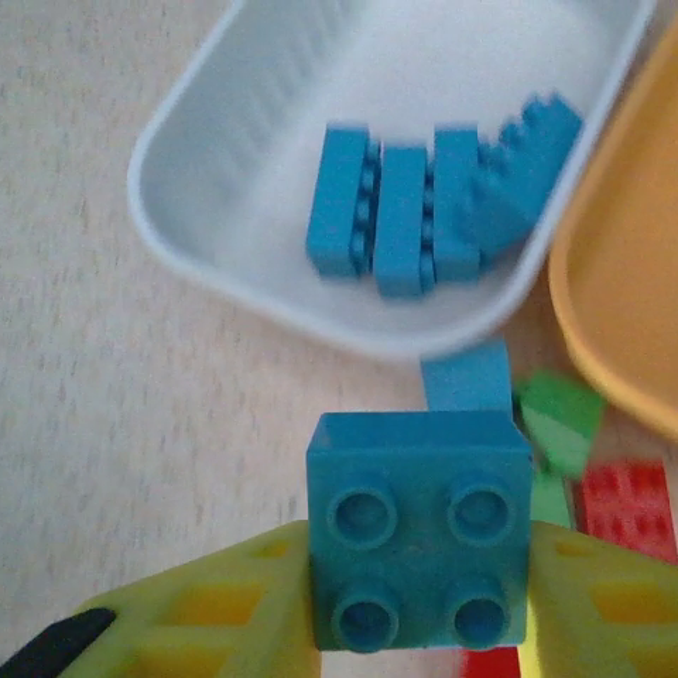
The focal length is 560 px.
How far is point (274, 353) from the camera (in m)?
0.256
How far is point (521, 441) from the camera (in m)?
0.082
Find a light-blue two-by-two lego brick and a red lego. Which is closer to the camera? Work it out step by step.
Light-blue two-by-two lego brick: at (342, 218), depth ≈ 23.4 cm
Red lego: at (625, 502), depth ≈ 20.6 cm
Compare the depths: 20.6 < 23.4
Closer: red lego
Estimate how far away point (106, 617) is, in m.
0.061
